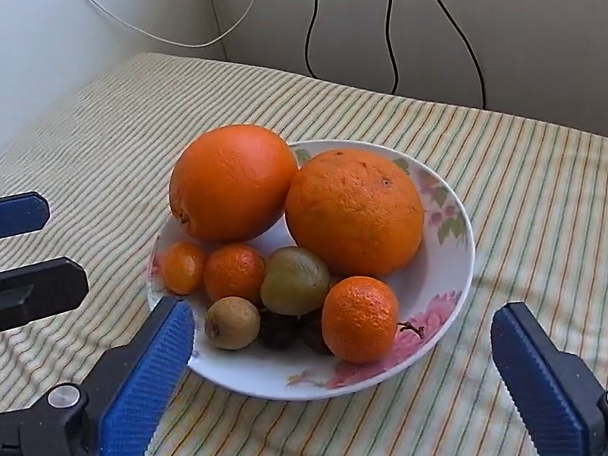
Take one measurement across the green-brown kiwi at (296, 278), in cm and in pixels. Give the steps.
True size ≈ 3.2 cm
Endpoints: (290, 315), (302, 248)
Size in pixels = √((302 − 290)² + (315 − 248)²) = 68 px
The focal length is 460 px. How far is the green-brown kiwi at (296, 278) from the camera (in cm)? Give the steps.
Distance from the camera = focal length × true size ÷ size in pixels = 460 × 3.2 ÷ 68 = 21.6 cm
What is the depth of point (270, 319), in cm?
20.8
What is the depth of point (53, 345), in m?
0.220
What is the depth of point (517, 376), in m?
0.083
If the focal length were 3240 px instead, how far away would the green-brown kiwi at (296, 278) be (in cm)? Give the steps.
Distance from the camera = focal length × true size ÷ size in pixels = 3240 × 3.2 ÷ 68 = 152.5 cm
